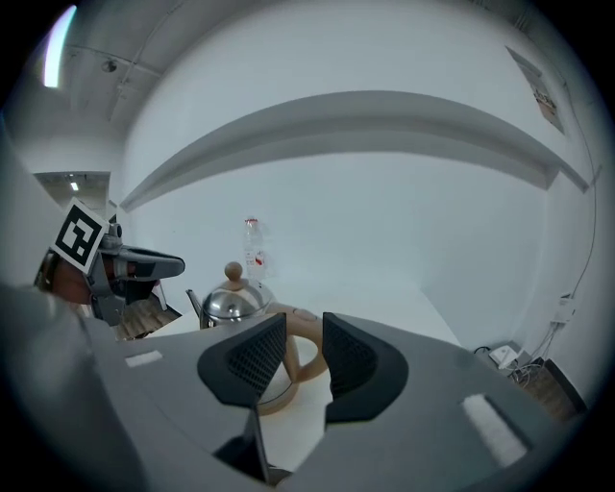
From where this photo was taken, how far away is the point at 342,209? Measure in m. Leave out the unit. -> 0.560
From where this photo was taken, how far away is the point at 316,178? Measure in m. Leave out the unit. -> 0.564
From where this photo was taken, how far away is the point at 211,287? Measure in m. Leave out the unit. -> 0.898
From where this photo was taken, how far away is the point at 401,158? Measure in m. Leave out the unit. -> 0.455
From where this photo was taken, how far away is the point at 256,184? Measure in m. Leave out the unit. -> 0.647
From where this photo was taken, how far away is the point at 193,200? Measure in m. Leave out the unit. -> 0.800
